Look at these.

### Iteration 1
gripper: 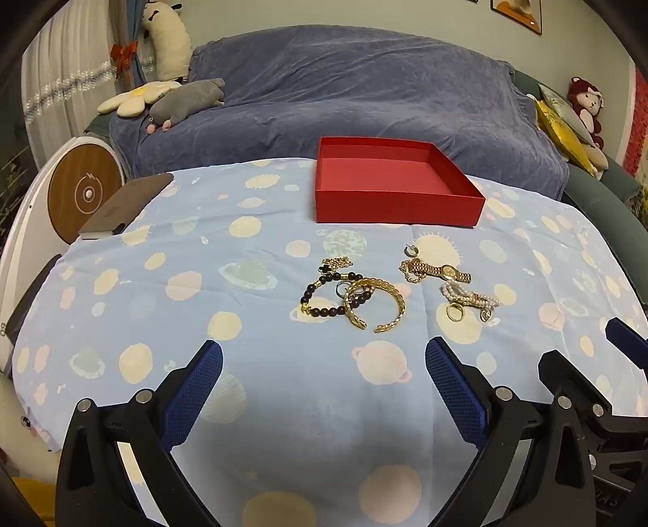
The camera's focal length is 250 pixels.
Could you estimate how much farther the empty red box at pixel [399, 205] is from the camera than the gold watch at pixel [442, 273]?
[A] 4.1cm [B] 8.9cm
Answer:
A
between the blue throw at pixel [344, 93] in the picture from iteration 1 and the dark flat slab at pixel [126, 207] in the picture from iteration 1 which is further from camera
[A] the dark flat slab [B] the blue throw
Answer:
B
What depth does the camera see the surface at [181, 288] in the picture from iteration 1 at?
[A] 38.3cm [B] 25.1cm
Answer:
B

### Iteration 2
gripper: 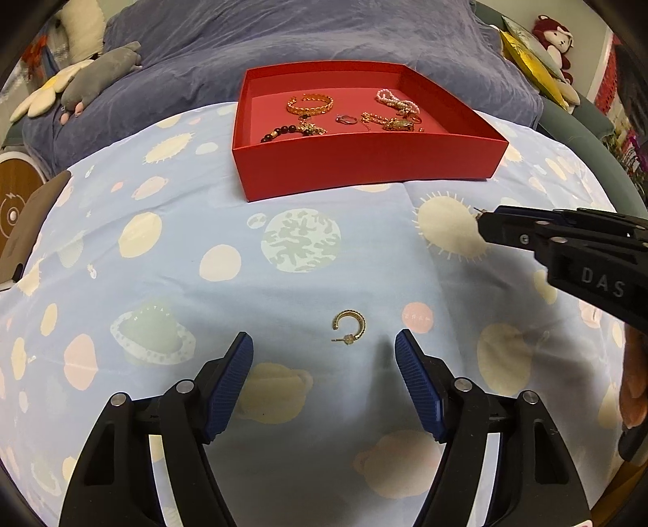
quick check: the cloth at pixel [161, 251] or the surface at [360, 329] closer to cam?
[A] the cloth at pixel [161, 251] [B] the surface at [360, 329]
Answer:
B
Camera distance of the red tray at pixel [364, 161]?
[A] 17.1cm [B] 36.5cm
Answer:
A
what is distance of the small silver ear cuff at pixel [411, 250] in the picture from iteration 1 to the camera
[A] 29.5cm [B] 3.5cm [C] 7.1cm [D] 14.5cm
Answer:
A
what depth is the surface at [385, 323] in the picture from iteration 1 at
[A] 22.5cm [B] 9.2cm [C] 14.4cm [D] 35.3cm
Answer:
A

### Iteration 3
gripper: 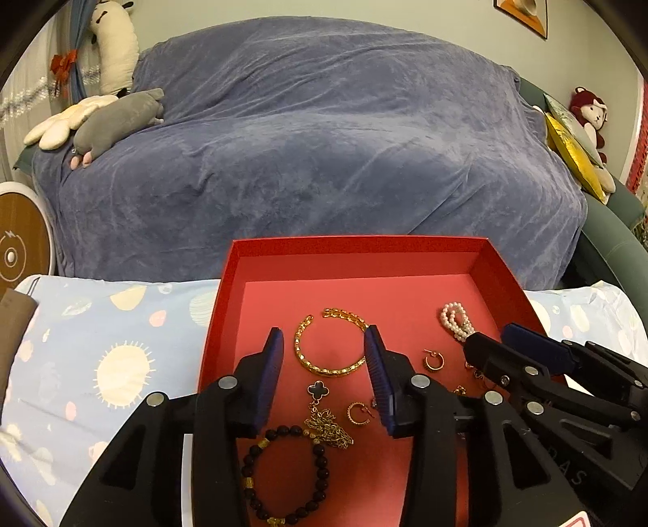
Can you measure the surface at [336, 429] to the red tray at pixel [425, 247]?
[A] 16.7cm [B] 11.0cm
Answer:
A

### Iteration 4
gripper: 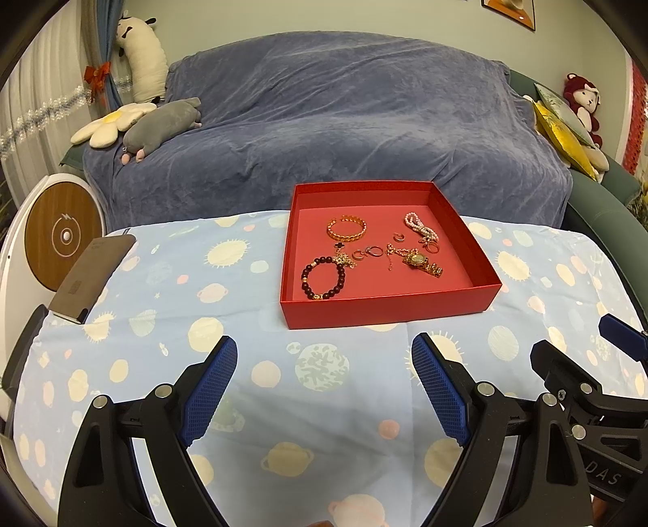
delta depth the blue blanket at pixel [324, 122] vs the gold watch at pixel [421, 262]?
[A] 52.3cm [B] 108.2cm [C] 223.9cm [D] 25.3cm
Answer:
A
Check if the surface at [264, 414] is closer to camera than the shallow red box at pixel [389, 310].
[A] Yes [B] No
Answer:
A
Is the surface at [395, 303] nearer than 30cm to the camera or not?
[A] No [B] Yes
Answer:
B
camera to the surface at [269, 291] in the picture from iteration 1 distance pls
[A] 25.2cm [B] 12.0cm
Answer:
A

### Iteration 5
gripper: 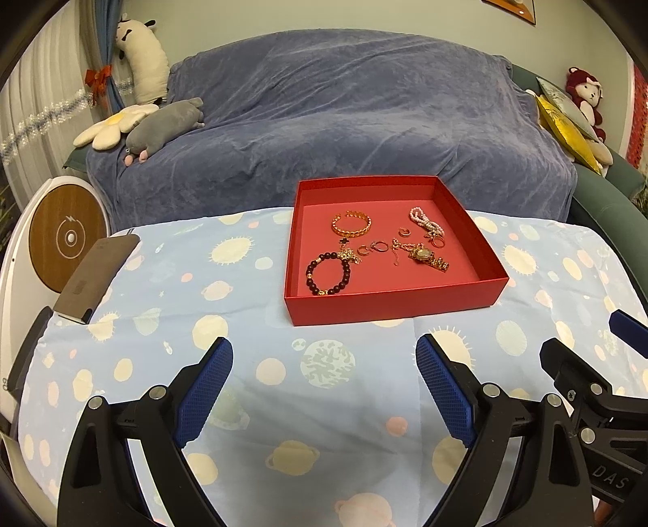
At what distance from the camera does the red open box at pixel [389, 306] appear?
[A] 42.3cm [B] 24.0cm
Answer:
B
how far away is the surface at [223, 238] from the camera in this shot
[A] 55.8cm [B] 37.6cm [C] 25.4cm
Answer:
B
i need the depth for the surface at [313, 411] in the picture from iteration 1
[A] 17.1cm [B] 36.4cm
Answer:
A
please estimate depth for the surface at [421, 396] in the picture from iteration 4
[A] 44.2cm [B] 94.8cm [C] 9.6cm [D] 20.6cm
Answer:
D
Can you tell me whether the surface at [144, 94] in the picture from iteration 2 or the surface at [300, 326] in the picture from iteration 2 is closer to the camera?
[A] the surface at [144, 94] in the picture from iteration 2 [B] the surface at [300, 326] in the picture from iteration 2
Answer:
B
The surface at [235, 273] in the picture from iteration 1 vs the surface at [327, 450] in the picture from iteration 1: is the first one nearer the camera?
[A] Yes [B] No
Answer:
B
